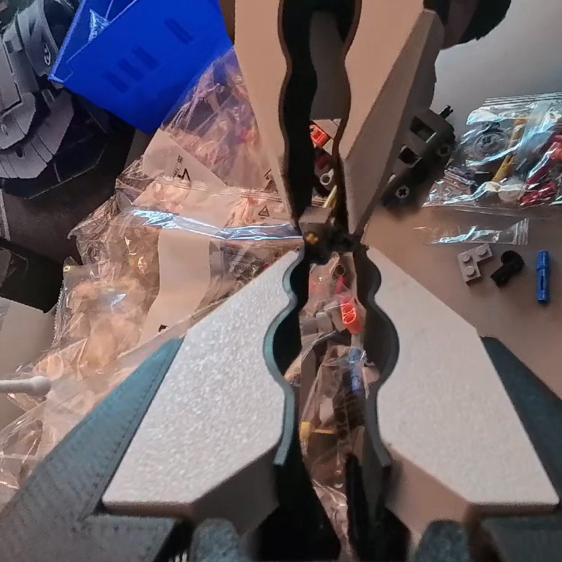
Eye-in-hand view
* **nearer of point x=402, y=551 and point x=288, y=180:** point x=288, y=180
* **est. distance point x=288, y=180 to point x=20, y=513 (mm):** 109
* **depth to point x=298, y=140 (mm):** 145
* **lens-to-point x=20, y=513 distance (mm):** 66
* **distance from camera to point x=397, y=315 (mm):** 98
